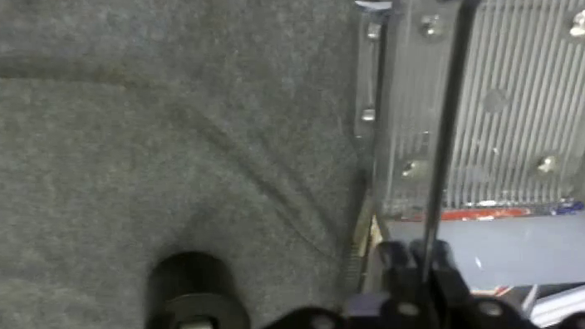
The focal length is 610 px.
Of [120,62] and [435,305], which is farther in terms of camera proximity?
[120,62]

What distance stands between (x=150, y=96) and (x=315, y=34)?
10.2cm

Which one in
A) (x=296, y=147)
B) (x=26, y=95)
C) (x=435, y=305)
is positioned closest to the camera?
(x=435, y=305)

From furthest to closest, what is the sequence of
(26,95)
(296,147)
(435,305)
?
(296,147), (26,95), (435,305)

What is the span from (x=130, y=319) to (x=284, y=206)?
0.134 meters

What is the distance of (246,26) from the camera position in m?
0.356

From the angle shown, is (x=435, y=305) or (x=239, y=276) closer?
(x=435, y=305)

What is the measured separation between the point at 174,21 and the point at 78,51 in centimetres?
5.5

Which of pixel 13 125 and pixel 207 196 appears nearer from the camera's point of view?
pixel 13 125

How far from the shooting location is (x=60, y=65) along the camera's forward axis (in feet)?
1.130

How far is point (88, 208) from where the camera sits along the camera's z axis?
38.1 centimetres

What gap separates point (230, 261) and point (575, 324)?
1.032 feet

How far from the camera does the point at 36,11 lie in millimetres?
332

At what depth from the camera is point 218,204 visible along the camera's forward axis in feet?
1.299

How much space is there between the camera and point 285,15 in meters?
0.357

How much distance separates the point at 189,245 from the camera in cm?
40.4

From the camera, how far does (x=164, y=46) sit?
13.83 inches

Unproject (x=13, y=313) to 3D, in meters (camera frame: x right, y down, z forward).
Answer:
(-0.183, 0.098, 0.399)

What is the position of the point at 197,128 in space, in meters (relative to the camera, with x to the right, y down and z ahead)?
(-0.057, -0.021, 0.373)

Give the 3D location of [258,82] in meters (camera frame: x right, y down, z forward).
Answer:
(-0.020, -0.048, 0.369)

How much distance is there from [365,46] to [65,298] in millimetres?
253

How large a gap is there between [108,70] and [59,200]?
8.8cm

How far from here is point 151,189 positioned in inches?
15.10
